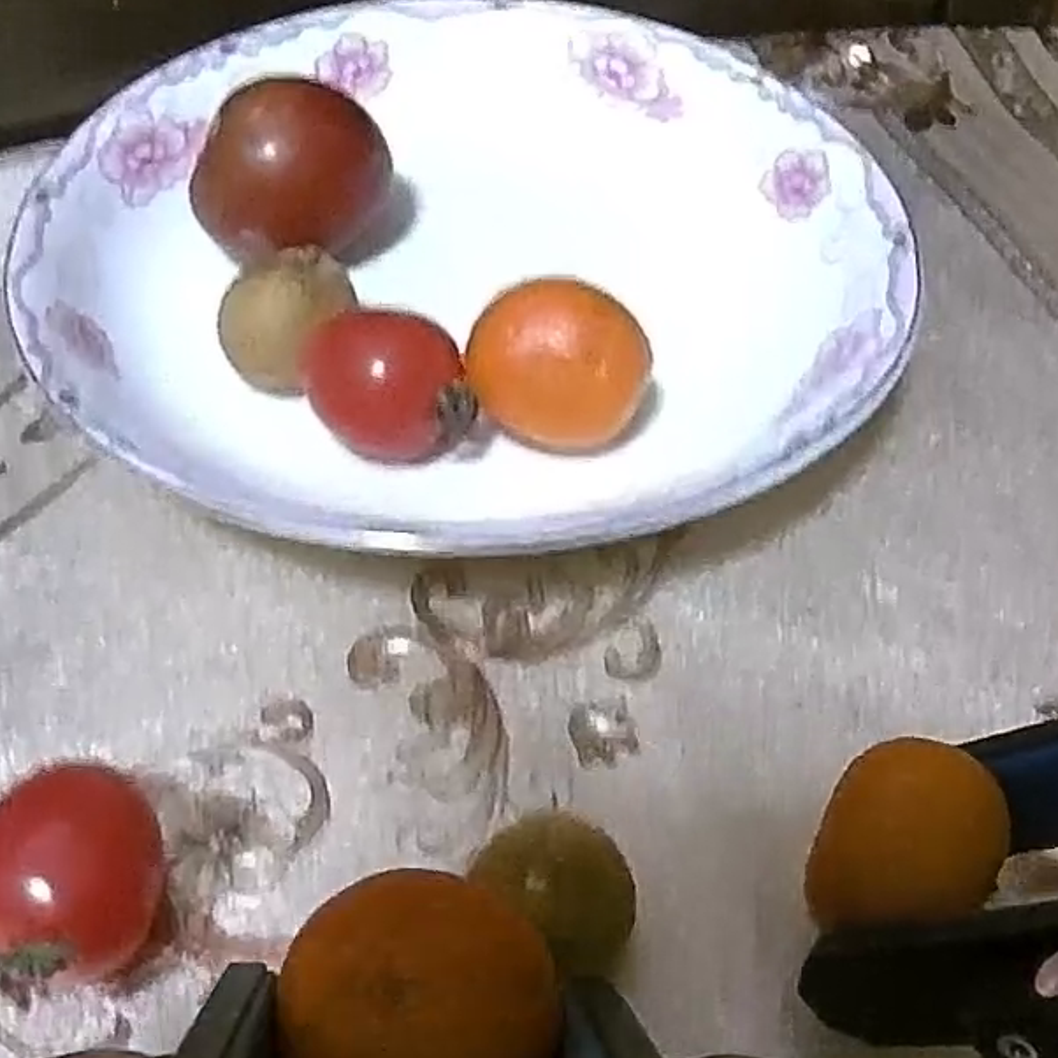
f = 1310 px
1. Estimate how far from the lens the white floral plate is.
288 millimetres from the camera.
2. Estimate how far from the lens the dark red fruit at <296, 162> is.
248 millimetres from the camera.
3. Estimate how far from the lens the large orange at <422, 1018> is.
136 millimetres from the camera.
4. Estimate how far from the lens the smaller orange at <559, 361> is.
223 millimetres from the camera.
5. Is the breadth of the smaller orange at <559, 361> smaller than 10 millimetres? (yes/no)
no
